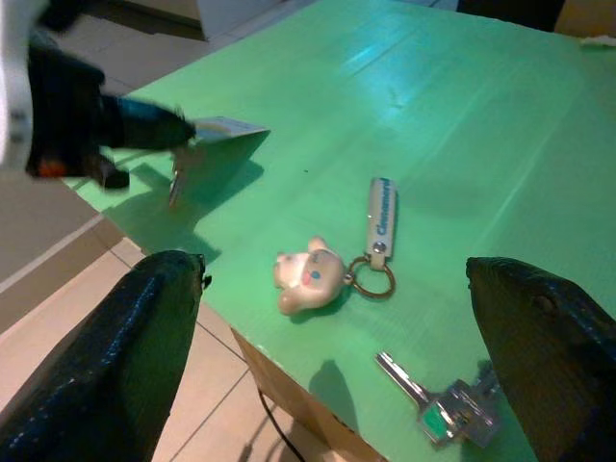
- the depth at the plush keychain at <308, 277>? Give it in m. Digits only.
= 0.204
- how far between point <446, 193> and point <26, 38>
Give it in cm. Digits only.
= 24.0
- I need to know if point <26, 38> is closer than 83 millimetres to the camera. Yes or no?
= No.
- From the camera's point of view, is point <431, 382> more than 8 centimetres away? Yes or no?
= Yes.
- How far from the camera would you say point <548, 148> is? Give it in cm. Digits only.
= 28.5
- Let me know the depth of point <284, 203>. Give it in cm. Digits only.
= 26.6
